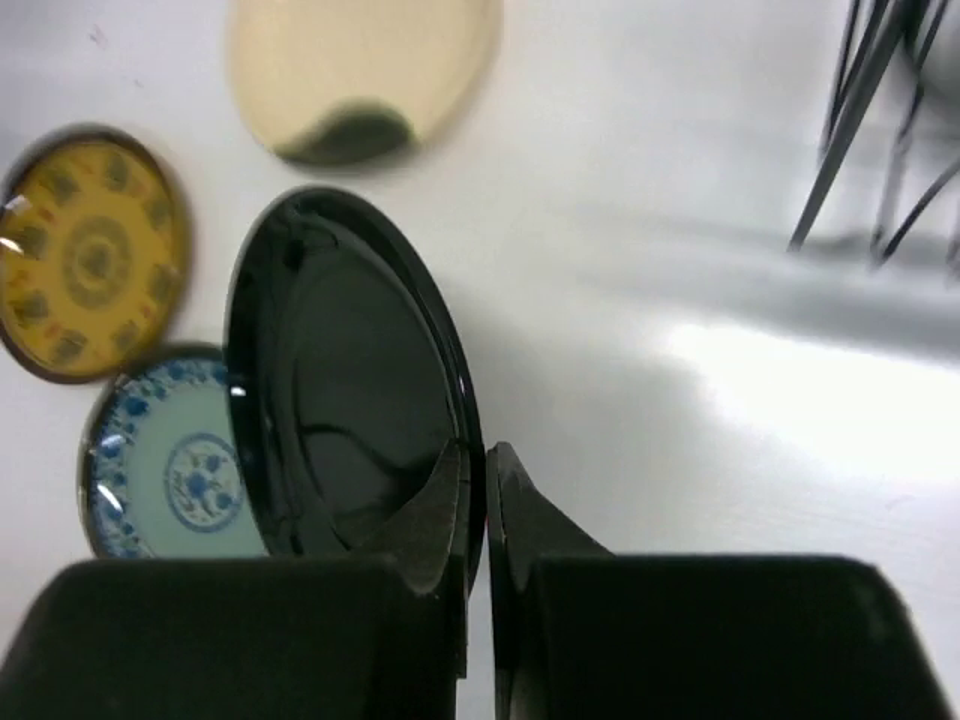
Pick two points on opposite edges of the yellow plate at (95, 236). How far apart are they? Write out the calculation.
Actual span: about 14.8 cm
Opposite edges: (94, 129), (94, 378)
Apparent span = 378 - 129 = 249 px
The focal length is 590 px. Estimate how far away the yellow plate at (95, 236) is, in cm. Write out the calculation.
Depth = focal length * actual span / apparent span = 590 * 14.8 / 249 = 35.1 cm
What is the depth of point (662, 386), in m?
0.26
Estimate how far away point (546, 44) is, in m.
0.28
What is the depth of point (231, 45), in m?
0.33
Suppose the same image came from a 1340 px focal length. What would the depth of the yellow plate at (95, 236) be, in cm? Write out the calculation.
Depth = focal length * actual span / apparent span = 1340 * 14.8 / 249 = 79.6 cm
